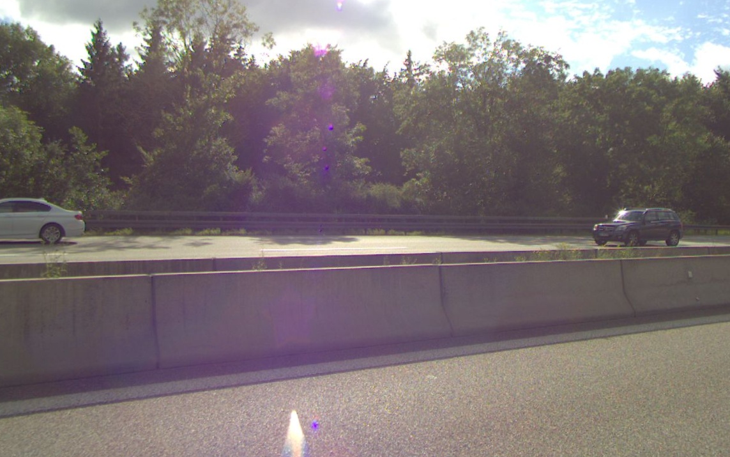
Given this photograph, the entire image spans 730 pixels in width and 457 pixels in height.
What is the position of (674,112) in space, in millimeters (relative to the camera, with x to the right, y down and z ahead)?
(27232, -9909, 57336)

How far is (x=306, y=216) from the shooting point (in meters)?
37.9

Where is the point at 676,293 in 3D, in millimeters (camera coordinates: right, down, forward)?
(4929, 977, 10407)

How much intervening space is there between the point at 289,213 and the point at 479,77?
20.1m

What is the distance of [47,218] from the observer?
20237 millimetres

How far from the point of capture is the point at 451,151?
43.1 m

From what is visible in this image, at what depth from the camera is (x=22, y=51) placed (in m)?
54.0

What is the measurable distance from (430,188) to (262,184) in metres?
13.5

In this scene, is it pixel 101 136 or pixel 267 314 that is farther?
pixel 101 136

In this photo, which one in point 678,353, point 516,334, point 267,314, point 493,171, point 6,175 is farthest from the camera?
point 493,171

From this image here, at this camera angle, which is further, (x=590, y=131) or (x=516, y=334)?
(x=590, y=131)

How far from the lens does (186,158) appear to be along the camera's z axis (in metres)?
36.8

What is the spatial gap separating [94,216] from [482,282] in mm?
16837

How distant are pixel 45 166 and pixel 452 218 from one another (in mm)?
25204

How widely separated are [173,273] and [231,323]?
2.43ft

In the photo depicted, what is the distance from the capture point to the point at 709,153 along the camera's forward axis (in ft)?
197

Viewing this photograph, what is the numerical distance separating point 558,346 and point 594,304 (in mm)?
2434

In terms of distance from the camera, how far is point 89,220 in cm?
2092

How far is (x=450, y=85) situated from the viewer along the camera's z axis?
49.1m

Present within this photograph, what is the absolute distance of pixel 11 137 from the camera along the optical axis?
93.8ft

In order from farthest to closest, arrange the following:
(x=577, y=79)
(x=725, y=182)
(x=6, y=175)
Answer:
(x=725, y=182) > (x=577, y=79) > (x=6, y=175)

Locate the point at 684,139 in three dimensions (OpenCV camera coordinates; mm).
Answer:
(27340, -7391, 55986)

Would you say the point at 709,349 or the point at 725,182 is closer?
the point at 709,349
